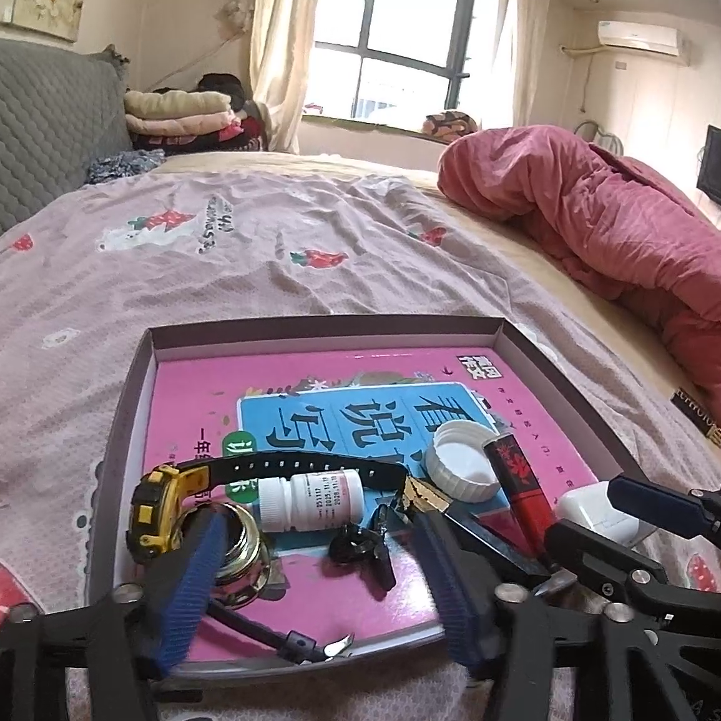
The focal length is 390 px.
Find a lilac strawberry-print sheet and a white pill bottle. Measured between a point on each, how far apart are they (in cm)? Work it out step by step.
Lilac strawberry-print sheet: pixel (154, 249), depth ≈ 43.1 cm
White pill bottle: pixel (328, 500), depth ≈ 16.6 cm
Gap across the image ≈ 33.6 cm
Depth gap = 43.1 − 16.6 = 26.5 cm
Distance = √(gap across the image² + depth gap²) = √(33.6² + 26.5²) = 42.8 cm
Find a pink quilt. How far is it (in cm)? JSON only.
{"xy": [608, 218], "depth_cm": 50.3}
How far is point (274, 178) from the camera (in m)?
0.740
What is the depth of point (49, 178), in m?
0.693
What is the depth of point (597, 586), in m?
0.103
